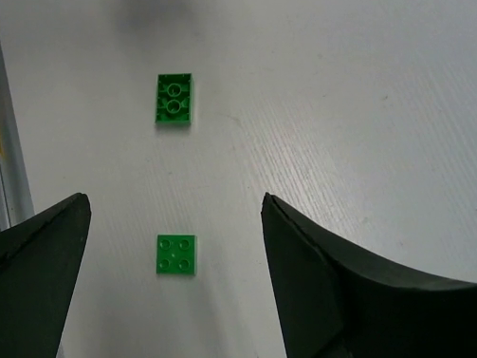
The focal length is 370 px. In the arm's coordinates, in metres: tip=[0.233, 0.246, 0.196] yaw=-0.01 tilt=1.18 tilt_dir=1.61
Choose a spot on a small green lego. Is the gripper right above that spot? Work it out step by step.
Small green lego: at (174, 249)
Going straight down, the gripper lands at: (206, 241)
Error right in the picture: about -0.025 m
Error up in the picture: about -0.007 m
Picture right, in the arm's axes = (cos(yaw), sin(yaw)) = (cos(-0.01), sin(-0.01)) = (1.000, -0.010)
Picture up, in the arm's axes = (-sin(yaw), cos(yaw)) = (0.010, 1.000)
Move = error right * picture right + error up * picture up = -0.025 * (1.000, -0.010) + (-0.007) * (0.010, 1.000) = (-0.025, -0.007) m
New position = tip + move = (0.233, 0.246) + (-0.025, -0.007) = (0.208, 0.239) m
Distance to move = sqrt((-0.025)^2 + (-0.007)^2) = 0.026 m
Lined up (within 0.02 m)? 0.026 >= 0.02, so no
